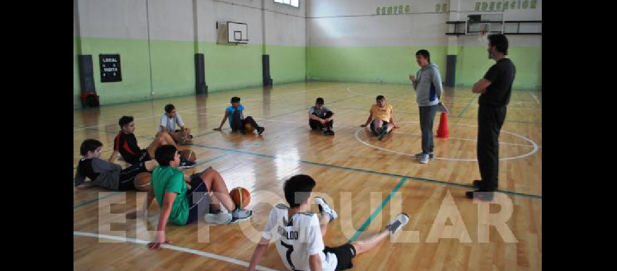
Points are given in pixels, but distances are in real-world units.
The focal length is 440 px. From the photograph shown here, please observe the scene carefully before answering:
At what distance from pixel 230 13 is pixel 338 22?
7.25 m

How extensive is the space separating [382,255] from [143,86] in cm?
1289

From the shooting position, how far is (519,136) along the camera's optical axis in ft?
28.0

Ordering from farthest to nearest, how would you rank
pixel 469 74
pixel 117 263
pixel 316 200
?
pixel 469 74 > pixel 316 200 > pixel 117 263

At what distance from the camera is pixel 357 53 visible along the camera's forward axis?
917 inches

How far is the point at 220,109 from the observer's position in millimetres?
12489

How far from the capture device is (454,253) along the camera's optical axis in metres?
3.62

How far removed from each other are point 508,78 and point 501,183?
1.57 m

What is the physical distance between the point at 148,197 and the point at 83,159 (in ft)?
4.56

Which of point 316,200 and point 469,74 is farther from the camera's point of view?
point 469,74

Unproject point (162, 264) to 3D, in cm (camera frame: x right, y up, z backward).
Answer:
(-114, -101, -343)

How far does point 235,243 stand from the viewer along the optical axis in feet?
12.5

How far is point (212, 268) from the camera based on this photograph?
336 cm

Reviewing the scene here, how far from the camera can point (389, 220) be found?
433 cm

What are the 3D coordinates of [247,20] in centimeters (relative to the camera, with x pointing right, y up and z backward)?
(-266, 501, -1915)

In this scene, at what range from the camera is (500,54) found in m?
4.61

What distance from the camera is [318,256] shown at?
279cm

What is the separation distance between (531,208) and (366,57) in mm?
19089

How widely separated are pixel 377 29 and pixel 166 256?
67.1 feet

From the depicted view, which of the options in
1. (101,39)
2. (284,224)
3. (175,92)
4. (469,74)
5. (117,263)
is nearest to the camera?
(284,224)

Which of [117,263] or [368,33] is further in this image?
[368,33]

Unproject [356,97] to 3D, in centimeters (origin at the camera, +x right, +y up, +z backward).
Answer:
(171, 135, -1576)

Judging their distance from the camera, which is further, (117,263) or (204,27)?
(204,27)
